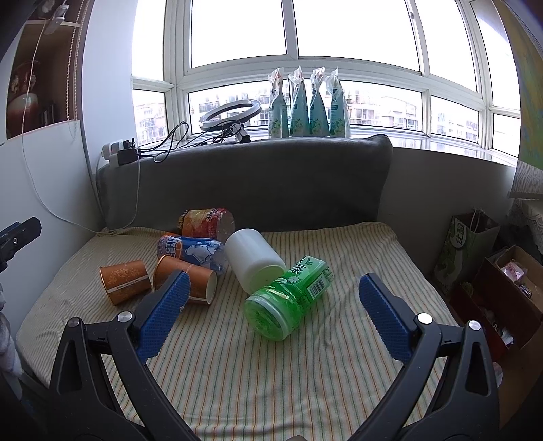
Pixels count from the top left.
Identify the one closer to the camera: point [393, 322] or point [414, 102]. Answer in JSON.
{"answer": "point [393, 322]"}
What's the spatial distance between point [395, 180] and point [414, 102], in millimeters? Answer in JSON.
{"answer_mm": 1039}
For this photo, is point [338, 63] or point [376, 369] closer to the camera? Answer in JSON.
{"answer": "point [376, 369]"}
